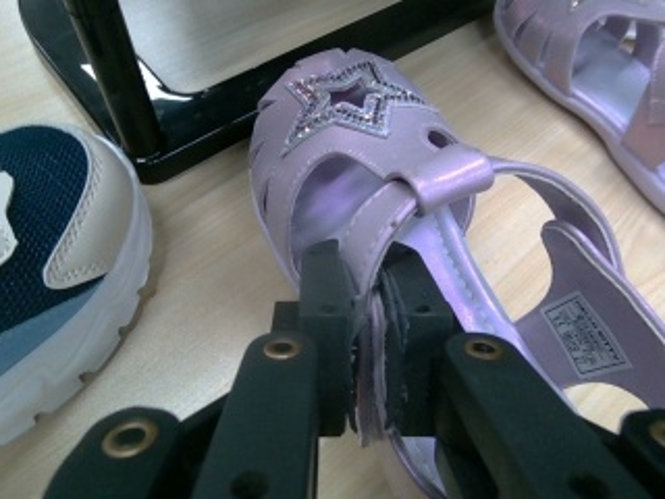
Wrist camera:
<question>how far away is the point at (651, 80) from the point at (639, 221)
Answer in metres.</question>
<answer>0.064 m</answer>
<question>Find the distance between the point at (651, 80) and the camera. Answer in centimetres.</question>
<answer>20.0 cm</answer>
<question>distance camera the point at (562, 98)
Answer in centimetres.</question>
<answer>24.7 cm</answer>
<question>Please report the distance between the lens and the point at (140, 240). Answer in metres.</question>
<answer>0.165 m</answer>
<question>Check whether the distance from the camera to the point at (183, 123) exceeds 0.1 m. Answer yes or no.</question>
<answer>yes</answer>
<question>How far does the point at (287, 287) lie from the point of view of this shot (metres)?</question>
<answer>0.183 m</answer>
